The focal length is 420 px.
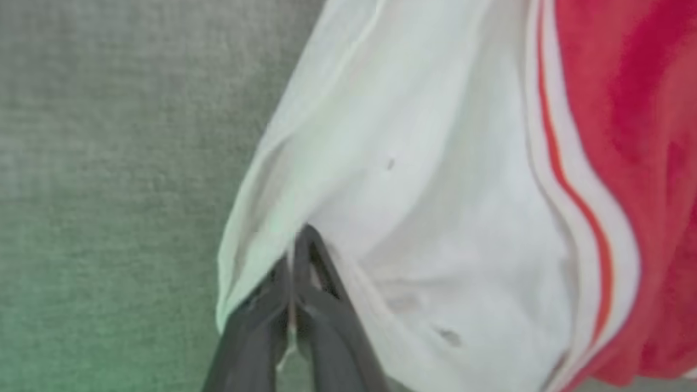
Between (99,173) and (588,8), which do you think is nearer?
(99,173)

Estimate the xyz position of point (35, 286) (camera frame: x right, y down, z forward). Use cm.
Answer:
(-7.5, 2.2, 9.2)

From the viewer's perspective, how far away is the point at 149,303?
0.331 ft

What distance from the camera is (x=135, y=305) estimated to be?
10.0 cm

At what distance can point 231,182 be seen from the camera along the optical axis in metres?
0.101

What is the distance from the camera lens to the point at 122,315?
0.327 ft

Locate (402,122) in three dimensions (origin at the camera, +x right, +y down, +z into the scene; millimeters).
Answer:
(14, -19, 111)

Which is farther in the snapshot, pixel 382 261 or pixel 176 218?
pixel 382 261

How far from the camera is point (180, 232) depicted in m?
0.099

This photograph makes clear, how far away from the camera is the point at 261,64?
98 mm

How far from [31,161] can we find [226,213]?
0.152 feet

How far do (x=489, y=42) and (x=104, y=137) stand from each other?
3.98 inches

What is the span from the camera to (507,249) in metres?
0.134

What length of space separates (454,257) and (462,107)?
0.146 ft

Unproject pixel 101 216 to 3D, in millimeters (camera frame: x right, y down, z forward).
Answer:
(-58, 5, 93)

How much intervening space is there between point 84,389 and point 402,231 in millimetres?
94

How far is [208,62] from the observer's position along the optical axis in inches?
3.72

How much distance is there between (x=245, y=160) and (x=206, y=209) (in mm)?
16

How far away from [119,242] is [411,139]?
0.079 meters

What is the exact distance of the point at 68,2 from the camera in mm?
84

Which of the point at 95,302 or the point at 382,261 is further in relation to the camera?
the point at 382,261
